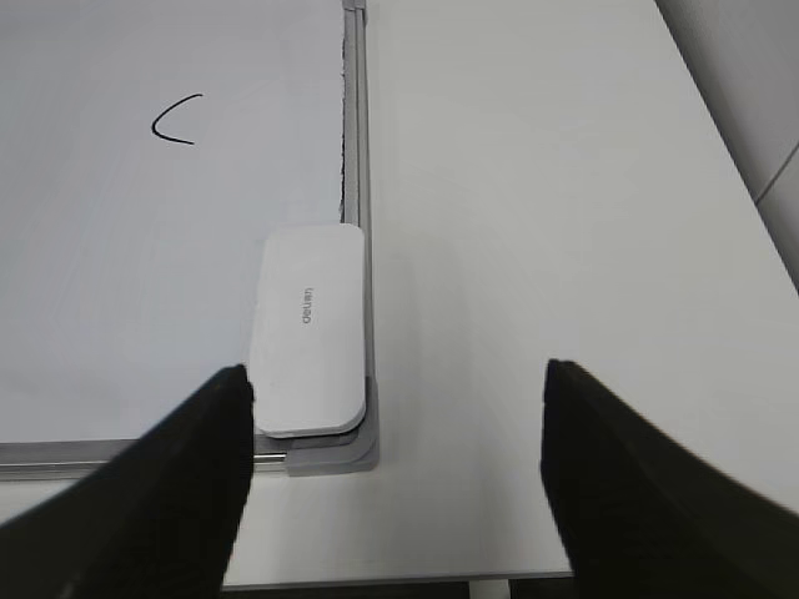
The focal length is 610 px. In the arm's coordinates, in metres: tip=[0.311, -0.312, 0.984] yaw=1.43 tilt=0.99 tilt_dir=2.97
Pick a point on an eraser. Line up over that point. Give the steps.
Eraser: pixel (310, 330)
Where the gripper would land: (373, 564)
Error right in the image ~ -0.035 m
Error up in the image ~ 0.113 m
Image right, in the arm's axes = (cos(yaw), sin(yaw)) = (cos(1.43), sin(1.43)) = (0.140, 0.990)
Image up, in the arm's axes = (-sin(yaw), cos(yaw)) = (-0.990, 0.140)
Move = error right * image right + error up * image up = -0.035 * (0.140, 0.990) + 0.113 * (-0.990, 0.140) = (-0.117, -0.019) m
Goal = tip + move = (0.311, -0.312) + (-0.117, -0.019) = (0.194, -0.331) m
Distance to move = sqrt((-0.117)**2 + (-0.019)**2) = 0.119 m
Lined up already (within 0.02 m)? 0.119 >= 0.02, so no
